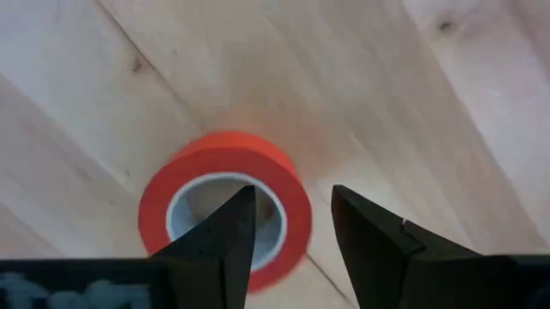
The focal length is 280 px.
Quick sanity check: is the red tape roll closer than 6.6 centimetres to the end effector tips? Return a boolean.
=> True
